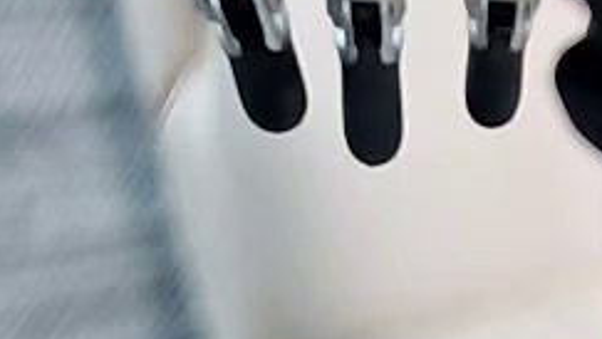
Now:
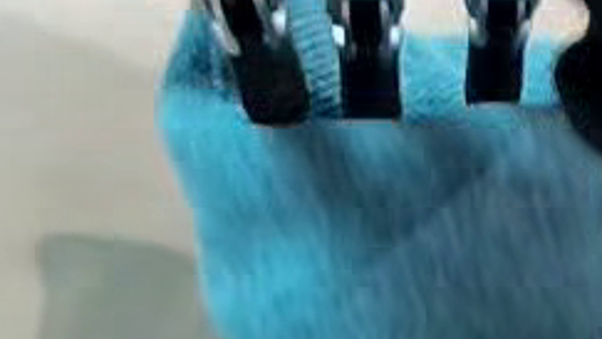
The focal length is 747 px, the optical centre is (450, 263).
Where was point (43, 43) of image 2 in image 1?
out of view
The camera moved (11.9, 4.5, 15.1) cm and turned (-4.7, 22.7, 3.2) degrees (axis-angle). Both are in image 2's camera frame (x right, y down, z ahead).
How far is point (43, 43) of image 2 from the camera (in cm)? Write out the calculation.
In image 1: out of view, so can't triangulate
Estimated depth ≈ 18.6 cm
